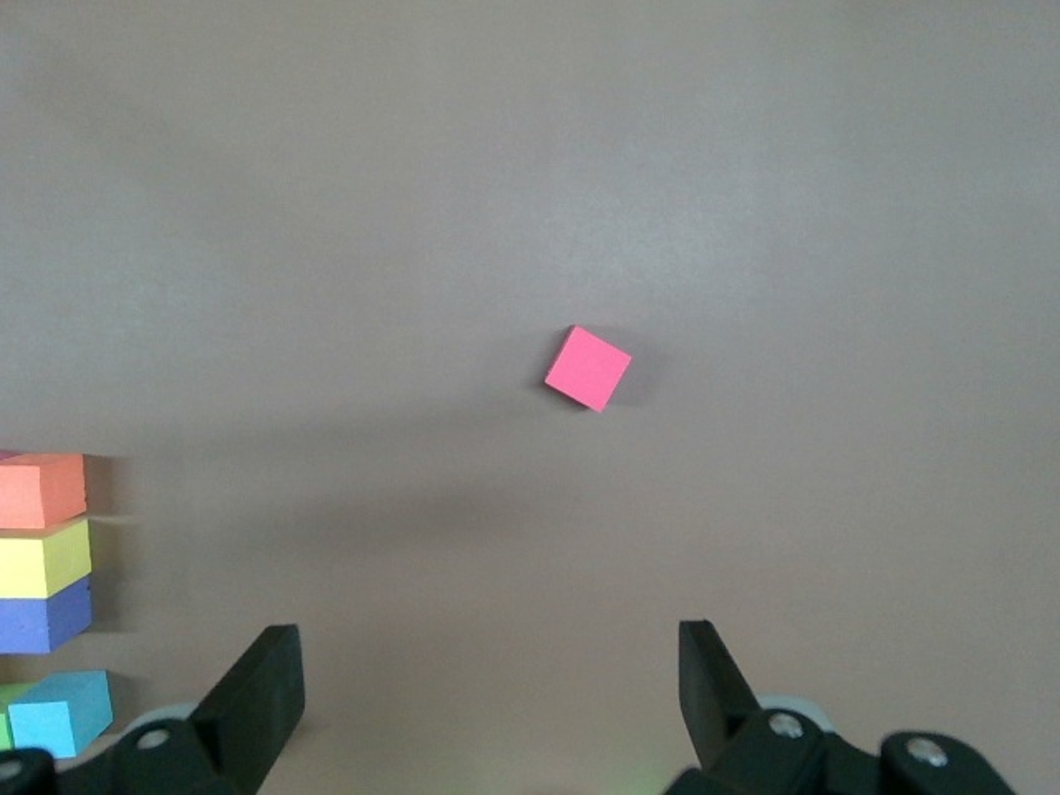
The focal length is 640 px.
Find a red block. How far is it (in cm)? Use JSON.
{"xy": [40, 494], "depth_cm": 60.9}
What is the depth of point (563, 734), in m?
0.702
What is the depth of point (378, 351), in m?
0.647
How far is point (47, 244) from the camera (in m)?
0.636
